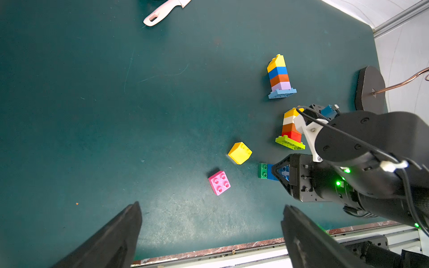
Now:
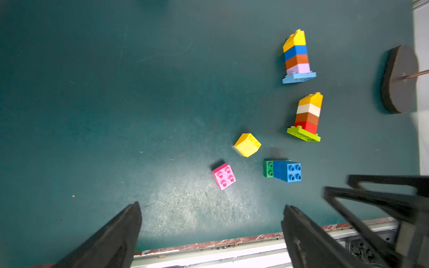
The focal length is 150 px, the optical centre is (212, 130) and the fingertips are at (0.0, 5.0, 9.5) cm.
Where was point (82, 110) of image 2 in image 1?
[89, 123]
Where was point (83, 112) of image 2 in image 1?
[90, 124]
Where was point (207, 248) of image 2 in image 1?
[205, 257]
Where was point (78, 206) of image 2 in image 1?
[81, 213]
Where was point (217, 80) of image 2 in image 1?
[212, 96]
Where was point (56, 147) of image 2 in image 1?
[64, 157]
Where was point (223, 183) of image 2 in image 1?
[219, 189]
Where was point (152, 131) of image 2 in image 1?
[152, 141]
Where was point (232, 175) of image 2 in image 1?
[227, 181]
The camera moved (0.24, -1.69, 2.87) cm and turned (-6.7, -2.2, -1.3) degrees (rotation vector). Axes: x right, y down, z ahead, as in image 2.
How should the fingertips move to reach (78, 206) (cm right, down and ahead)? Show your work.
Match in image 1: (81, 213)
Lens distortion: small
With the camera's turn undone = (81, 213) rotated by (6.7, 2.2, 1.3) degrees = (96, 187)
Shift in y = 187 - 206 = -19 px
Pixels from centre = 187 - 130 = 57 px
Depth = (focal length * move down - pixels from centre * move ahead) / shift = (150 * (-1.69) - 57 * 2.87) / (-19) = (-253.5 - 163.59) / (-19) = -417.09 / (-19) = 22.0 cm
Right of the camera: about -19.7 cm
Down from the camera: about 10.5 cm
Offset = (right, down, depth) - fingertips = (-19.7, 10.5, 22.0) - (0.0, 5.0, 9.5) = (-19.7, 5.5, 12.5) cm
Between the fingers? no
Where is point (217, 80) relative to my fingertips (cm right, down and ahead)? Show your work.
Match in image 1: (212, 96)
Lens distortion: small
With the camera's turn undone = (212, 96) rotated by (6.7, 2.2, 1.3) degrees = (219, 77)
Shift in y = 77 - 80 = -3 px, too small to triangulate
Depth: about 29.0 cm
Right of the camera: about 1.0 cm
Down from the camera: about -9.0 cm
Offset = (right, down, depth) - fingertips = (1.0, -9.0, 29.0) - (0.0, 5.0, 9.5) = (1.0, -14.0, 19.5) cm
Between the fingers? no
